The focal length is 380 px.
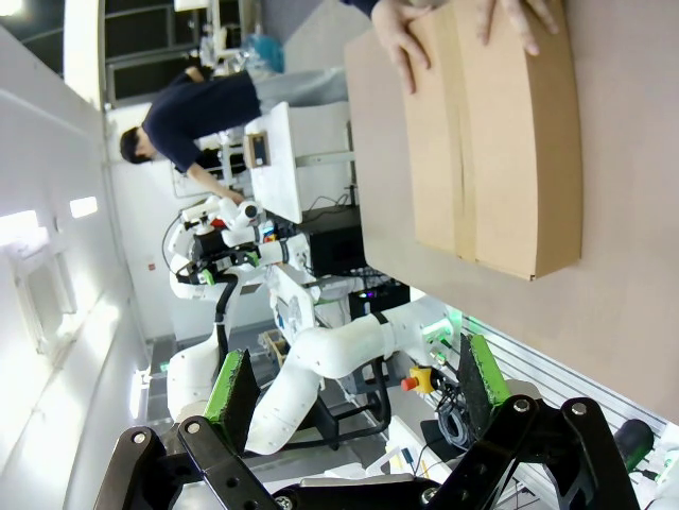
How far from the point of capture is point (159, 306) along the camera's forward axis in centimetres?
548.4

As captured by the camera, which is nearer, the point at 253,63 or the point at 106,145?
the point at 253,63

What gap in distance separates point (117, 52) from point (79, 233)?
3159 mm

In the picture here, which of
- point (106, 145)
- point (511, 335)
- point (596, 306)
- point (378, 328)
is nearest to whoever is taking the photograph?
point (596, 306)

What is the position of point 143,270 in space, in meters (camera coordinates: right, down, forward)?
(-2.946, 0.110, 5.294)

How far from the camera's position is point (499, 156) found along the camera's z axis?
0.419 metres

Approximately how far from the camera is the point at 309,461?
3285 mm

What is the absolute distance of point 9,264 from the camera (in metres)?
1.786

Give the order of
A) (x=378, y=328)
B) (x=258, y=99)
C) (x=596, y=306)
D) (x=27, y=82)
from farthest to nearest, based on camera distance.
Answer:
(x=27, y=82), (x=258, y=99), (x=378, y=328), (x=596, y=306)

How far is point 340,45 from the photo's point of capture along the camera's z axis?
2578mm

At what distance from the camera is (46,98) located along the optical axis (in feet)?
8.833

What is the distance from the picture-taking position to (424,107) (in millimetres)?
528

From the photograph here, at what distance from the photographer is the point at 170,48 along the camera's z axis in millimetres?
4779

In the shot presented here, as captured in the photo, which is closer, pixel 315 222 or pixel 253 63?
pixel 315 222

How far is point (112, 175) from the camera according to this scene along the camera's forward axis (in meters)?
4.856

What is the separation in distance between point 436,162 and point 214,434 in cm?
50.7

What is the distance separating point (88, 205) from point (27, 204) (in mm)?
1641

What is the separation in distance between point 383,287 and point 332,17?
2.081 m

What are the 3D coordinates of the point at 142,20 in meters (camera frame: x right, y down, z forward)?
(-3.018, -3.700, 4.540)

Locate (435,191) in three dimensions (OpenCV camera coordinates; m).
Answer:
(0.140, -0.105, 0.550)

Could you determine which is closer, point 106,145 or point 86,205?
point 86,205

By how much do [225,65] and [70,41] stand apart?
268.3 centimetres

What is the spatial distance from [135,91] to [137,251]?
238.2cm
